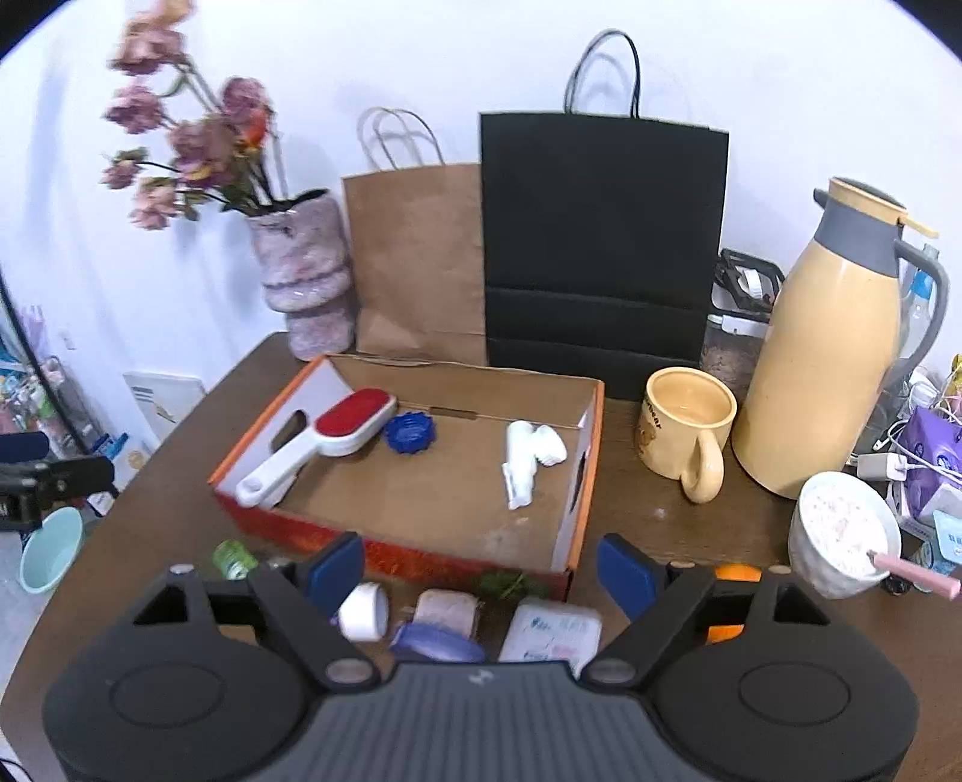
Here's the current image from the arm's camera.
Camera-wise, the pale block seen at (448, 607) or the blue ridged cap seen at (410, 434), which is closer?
The pale block
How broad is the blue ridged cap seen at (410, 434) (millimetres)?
58 millimetres
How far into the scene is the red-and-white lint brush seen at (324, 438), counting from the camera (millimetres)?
423 millimetres
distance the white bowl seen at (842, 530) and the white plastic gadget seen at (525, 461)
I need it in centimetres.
31.4 centimetres
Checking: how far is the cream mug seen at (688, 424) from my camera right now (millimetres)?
380 millimetres
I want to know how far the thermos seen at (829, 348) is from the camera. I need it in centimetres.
29.3 centimetres
